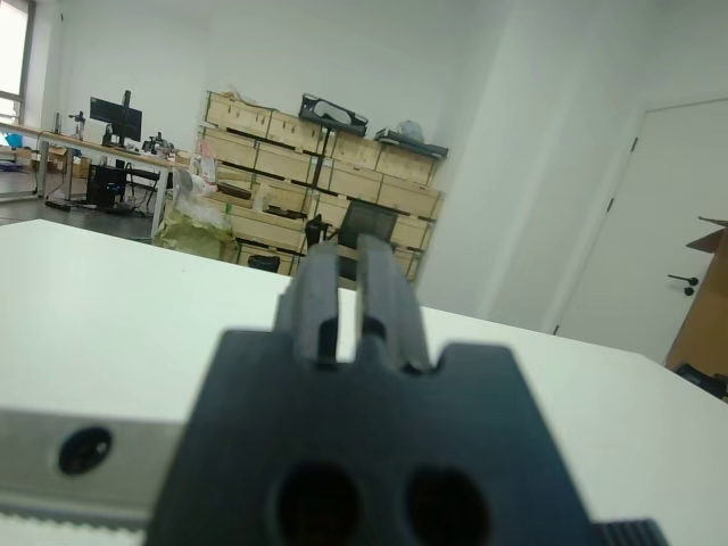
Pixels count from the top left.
I need the actual distance from the surface at x=328, y=226 to the surface at x=92, y=122, not the on-screen one.
Answer: The distance is about 2.66 m.
Distance of the surface at x=68, y=163 from the lens?
Answer: It's 3.54 m away.
Report the depth difference of the surface at x=346, y=165 with respect to the surface at x=160, y=289.
Answer: Around 2.54 m deeper.
